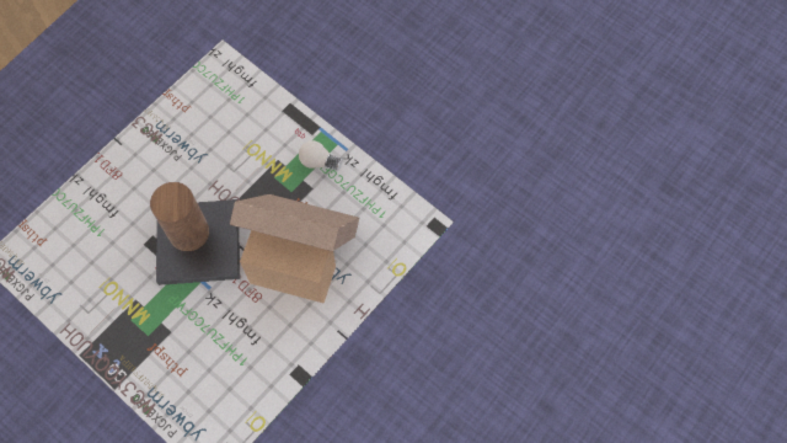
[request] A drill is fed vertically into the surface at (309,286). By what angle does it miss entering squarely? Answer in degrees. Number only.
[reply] 89
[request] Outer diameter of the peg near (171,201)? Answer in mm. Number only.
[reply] 34
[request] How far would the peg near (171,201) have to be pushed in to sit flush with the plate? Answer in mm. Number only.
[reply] 65
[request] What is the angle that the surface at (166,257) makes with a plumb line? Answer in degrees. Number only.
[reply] 90
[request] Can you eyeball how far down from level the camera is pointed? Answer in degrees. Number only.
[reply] 68
